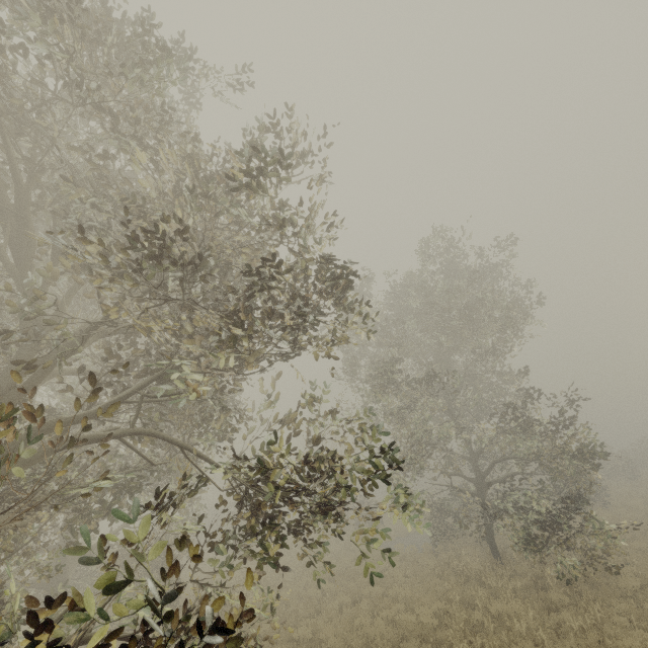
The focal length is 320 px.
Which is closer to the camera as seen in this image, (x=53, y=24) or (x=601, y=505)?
(x=53, y=24)

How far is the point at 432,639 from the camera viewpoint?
9.88 meters

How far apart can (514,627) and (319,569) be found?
11128 mm

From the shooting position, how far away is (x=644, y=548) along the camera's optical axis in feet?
44.3

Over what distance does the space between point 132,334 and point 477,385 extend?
16.4 meters

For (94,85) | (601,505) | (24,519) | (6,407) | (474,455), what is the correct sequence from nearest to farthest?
(6,407) → (94,85) → (24,519) → (474,455) → (601,505)

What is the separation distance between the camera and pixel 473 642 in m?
8.84

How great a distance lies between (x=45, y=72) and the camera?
5.28 m

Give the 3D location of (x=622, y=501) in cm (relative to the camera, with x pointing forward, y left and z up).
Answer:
(2172, -1999, -1191)

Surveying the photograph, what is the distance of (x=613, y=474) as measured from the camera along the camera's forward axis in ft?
96.7

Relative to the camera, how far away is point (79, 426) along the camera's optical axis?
31.9 feet

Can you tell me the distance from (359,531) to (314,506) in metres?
1.56

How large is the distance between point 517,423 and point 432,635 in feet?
25.8

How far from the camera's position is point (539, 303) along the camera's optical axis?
1508 cm

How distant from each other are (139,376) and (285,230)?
13.4ft

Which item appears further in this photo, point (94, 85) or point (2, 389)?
point (2, 389)

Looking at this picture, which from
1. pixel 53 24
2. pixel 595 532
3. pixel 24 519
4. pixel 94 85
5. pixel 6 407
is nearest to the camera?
pixel 6 407

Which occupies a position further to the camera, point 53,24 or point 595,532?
point 595,532

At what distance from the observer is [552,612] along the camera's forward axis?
1056 centimetres

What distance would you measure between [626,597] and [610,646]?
4012 mm

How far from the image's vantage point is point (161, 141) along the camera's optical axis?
6.02 m

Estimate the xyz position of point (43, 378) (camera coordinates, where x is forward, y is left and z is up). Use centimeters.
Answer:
(577, 500, -96)

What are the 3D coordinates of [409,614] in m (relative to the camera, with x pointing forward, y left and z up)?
(11.25, -2.97, -10.07)
